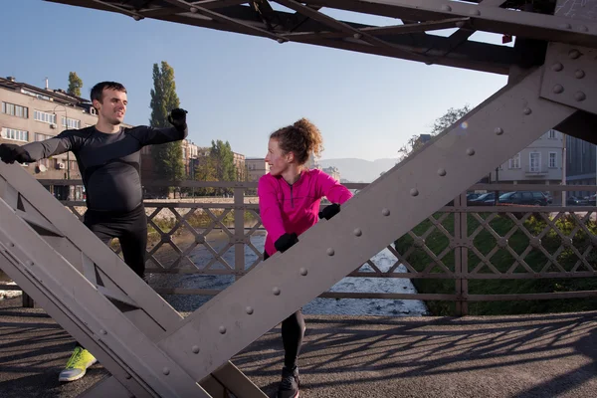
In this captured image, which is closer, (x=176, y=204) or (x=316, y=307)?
(x=176, y=204)

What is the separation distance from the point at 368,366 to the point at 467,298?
5.93 feet

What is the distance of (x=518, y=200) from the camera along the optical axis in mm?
30969

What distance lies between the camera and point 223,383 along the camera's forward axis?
204cm

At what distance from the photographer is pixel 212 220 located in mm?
4949

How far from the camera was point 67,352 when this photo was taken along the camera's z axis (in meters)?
3.24

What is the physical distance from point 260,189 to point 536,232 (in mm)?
13430

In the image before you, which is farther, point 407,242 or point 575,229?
point 407,242

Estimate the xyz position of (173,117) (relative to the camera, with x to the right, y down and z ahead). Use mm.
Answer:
(-911, -592, 2971)

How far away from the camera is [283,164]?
94.1 inches

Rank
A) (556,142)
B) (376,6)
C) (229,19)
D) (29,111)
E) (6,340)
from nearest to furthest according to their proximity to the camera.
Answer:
(376,6), (229,19), (6,340), (29,111), (556,142)

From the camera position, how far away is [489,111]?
1.32 meters

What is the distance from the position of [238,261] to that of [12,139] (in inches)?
1887

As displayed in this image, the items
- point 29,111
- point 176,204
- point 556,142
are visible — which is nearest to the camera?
point 176,204

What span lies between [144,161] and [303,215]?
63.6 metres

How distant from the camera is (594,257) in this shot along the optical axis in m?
8.19

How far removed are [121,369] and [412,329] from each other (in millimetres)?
2929

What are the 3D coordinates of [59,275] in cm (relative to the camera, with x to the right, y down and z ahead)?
(-93, 30, 159)

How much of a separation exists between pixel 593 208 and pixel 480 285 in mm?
7974

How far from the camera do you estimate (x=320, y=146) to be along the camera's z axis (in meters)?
2.58

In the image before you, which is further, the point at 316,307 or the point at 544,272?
the point at 316,307

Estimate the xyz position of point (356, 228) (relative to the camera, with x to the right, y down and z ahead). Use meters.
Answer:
(0.20, 0.10, 1.38)

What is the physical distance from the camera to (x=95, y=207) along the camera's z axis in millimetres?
2951
